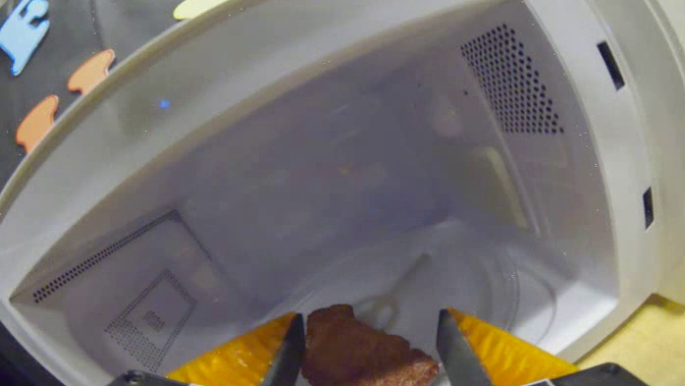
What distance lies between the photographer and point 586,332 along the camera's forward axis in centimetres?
11.5

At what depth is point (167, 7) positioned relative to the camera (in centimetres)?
45.2

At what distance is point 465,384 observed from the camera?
0.269ft

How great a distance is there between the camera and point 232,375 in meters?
0.08

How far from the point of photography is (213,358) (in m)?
0.09

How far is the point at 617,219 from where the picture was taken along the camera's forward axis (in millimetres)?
106

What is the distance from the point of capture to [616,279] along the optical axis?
11.4 cm

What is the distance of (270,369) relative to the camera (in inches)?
3.44

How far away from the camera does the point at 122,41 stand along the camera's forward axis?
0.41 meters
